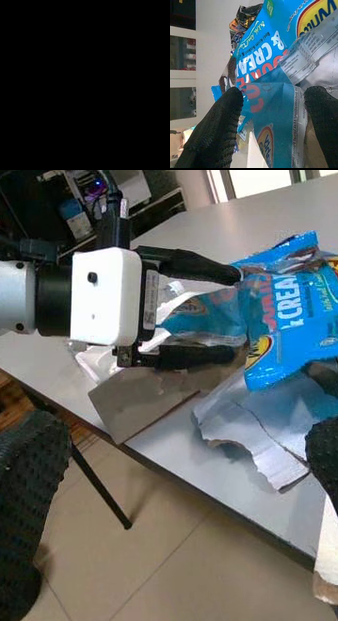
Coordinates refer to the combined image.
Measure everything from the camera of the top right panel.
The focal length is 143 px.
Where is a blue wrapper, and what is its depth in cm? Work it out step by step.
Position in the image: (268, 88)
Edges: (253, 125), (306, 125)
Apparent size = 306 - 253 = 53 px
Real size ≈ 3.9 cm
Depth = focal length * real size / apparent size = 143 * 3.9 / 53 = 10.5 cm
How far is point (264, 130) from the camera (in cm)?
10.4
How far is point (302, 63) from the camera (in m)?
0.119
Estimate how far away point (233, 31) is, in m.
0.207
